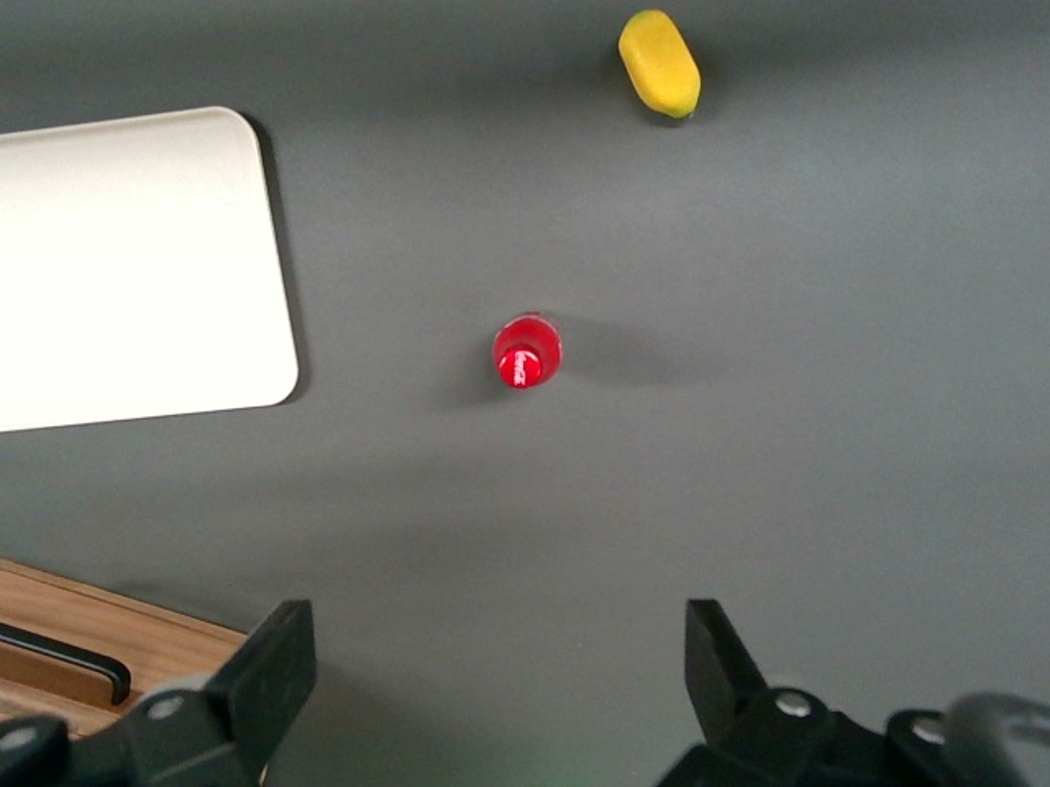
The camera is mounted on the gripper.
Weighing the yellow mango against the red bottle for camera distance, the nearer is the red bottle.
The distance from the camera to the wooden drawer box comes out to 59.5 cm.
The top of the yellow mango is 4.8 cm above the table.
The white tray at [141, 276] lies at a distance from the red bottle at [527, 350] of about 41.2 cm.
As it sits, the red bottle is 18.4 cm tall.
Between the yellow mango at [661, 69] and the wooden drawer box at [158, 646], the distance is 68.0 cm.
